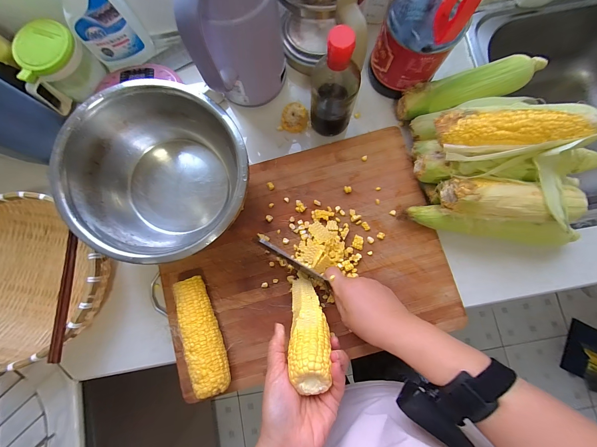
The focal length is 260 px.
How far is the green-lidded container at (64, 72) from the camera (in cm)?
44.8
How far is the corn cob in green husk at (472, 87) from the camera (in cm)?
42.7
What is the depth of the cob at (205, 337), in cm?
39.1
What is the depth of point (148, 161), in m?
0.323
